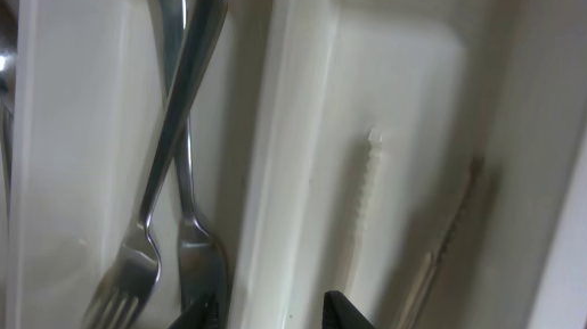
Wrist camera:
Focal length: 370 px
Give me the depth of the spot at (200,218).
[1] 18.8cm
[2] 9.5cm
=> [1] 18.8cm
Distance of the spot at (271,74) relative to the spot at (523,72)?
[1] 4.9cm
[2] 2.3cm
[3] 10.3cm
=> [3] 10.3cm
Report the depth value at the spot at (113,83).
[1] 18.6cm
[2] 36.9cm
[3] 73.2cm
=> [1] 18.6cm
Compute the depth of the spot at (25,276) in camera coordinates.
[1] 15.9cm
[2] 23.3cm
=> [1] 15.9cm
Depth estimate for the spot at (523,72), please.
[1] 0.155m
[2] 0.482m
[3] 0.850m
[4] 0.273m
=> [1] 0.155m
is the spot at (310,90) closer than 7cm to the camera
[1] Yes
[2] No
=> [2] No
